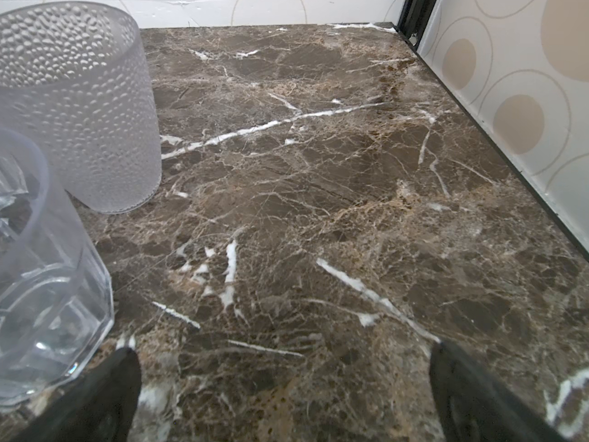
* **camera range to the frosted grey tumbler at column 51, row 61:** 17.1 centimeters
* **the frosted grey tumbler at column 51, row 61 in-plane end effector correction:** left: 13.0 centimeters and up: 6.9 centimeters
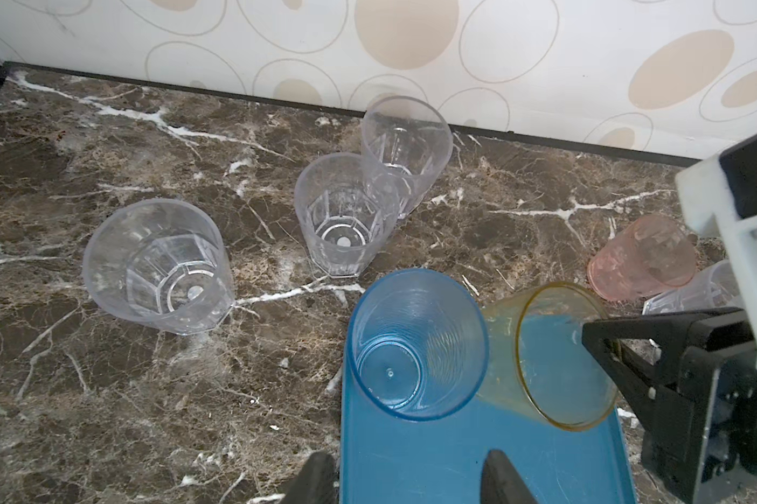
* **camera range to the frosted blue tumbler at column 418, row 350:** 34.6 centimeters
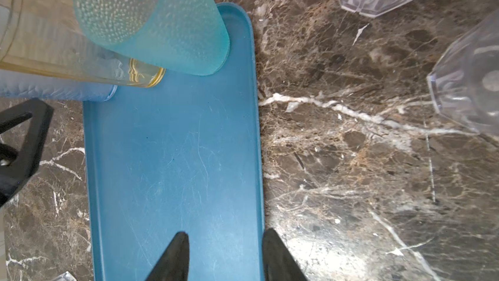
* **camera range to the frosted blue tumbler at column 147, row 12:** 11.0 centimeters
